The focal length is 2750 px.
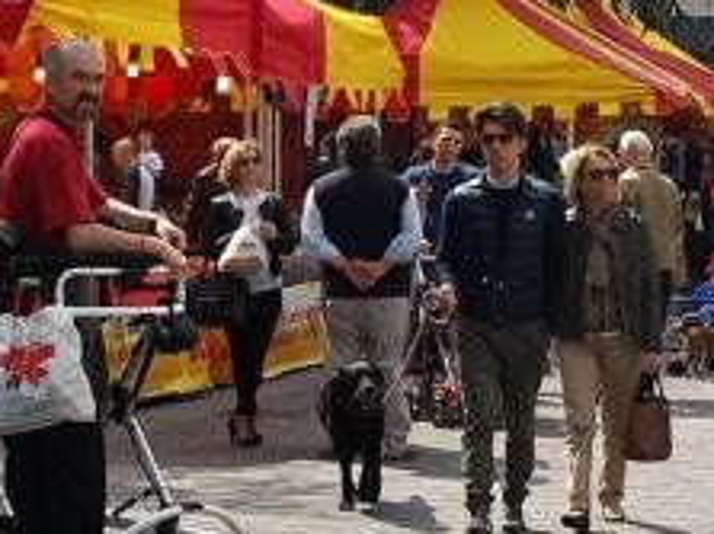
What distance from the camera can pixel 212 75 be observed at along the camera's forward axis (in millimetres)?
18029

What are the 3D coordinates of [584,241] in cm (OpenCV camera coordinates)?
(90, -10, 1128)

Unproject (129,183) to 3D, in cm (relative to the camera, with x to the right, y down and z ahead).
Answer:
(-154, -57, 1871)

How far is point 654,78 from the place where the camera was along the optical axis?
22.3 metres

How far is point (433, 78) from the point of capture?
20380 mm

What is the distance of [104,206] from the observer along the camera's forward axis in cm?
908

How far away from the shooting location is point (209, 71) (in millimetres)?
17401

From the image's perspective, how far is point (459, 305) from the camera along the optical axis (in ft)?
36.4

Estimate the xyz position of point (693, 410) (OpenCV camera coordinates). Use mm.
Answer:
(2083, 905, 17561)

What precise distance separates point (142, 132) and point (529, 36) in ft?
10.2

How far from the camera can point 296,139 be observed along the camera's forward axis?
2640cm

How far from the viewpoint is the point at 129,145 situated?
19232 millimetres

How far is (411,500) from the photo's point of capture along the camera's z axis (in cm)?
1241
